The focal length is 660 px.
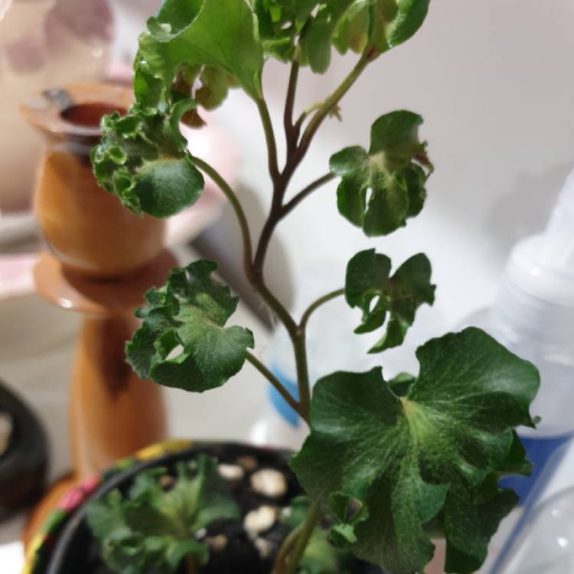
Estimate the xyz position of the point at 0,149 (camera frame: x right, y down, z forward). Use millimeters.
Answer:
(-214, -103, 494)

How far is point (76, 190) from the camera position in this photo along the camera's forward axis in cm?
29

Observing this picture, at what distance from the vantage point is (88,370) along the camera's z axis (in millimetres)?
367

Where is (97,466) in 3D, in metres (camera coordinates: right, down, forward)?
(-0.11, 0.10, 0.38)

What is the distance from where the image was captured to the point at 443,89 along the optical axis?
319mm

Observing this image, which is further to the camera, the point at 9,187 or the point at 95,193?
the point at 9,187

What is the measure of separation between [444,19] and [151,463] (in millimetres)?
250

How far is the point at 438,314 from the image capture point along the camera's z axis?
1.24 ft

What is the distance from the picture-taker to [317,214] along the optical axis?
45 cm

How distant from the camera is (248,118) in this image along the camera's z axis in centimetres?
49

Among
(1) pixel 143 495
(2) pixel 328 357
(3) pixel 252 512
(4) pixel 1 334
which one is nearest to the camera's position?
(1) pixel 143 495

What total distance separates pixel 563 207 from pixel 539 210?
68mm

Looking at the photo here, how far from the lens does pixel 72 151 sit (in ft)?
0.92

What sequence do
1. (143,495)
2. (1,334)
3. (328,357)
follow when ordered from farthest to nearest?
(1,334), (328,357), (143,495)

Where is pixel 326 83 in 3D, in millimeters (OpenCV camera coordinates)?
(23, -120, 389)

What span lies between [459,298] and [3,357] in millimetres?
343

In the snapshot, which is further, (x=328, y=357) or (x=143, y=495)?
(x=328, y=357)

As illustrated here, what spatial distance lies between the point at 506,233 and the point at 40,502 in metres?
0.32

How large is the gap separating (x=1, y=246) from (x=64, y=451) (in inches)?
6.1

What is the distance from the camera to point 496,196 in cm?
32

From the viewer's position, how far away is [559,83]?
0.27 m

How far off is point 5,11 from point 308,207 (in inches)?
9.8

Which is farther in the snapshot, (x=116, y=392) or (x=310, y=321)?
(x=310, y=321)
